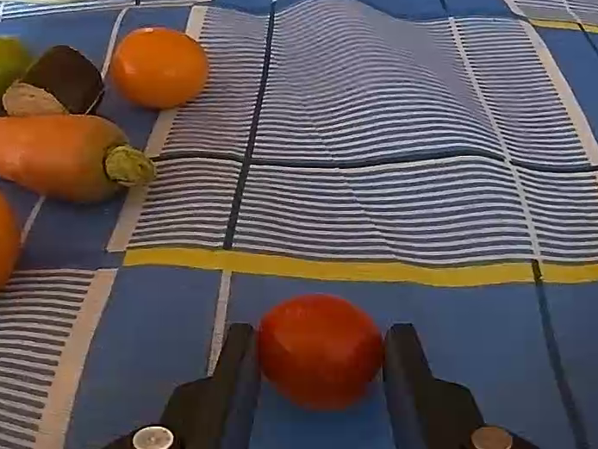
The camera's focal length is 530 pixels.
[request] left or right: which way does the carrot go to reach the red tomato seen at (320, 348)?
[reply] Right.
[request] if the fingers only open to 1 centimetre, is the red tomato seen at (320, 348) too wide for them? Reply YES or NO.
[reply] YES.
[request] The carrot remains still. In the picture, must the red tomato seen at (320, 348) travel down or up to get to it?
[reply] Up.
